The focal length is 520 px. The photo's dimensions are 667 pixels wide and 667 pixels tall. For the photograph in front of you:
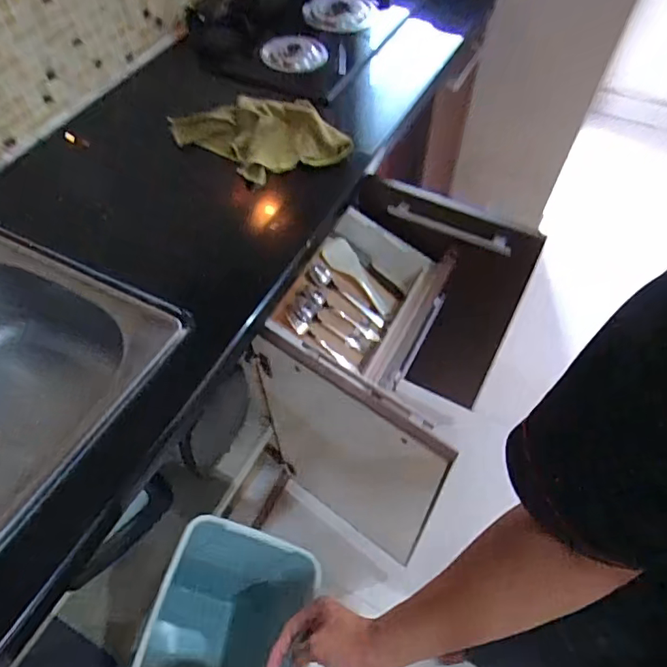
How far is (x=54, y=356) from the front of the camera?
91.7 cm

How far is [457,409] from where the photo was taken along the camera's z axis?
1.521 metres

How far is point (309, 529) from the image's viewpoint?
1360 millimetres

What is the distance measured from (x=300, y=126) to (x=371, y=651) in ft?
2.791

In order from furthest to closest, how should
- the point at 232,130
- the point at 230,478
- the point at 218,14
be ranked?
the point at 218,14 → the point at 230,478 → the point at 232,130

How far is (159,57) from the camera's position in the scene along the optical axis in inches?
47.17

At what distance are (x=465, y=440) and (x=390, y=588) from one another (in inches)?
18.22

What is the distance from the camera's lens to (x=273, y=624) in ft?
2.944

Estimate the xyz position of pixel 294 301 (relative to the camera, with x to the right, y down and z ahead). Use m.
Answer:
(-0.072, -0.059, 0.960)

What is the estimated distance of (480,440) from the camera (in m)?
1.528

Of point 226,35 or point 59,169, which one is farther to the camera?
point 226,35

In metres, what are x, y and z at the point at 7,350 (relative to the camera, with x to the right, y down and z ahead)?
(-0.558, 0.030, 0.884)

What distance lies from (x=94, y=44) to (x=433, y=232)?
791mm

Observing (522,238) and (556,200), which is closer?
(522,238)

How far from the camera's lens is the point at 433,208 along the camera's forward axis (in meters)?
0.989

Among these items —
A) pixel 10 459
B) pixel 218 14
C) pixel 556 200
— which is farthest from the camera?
pixel 556 200

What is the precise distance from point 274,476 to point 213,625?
21.00 inches

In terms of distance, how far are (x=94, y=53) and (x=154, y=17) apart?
0.543ft

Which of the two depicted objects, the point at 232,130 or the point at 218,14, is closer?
the point at 232,130

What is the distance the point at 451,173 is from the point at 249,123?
933mm

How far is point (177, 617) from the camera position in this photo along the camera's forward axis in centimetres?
77.0

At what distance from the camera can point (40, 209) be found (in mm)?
1137

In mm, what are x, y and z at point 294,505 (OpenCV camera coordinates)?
(-106, 470, 1409)
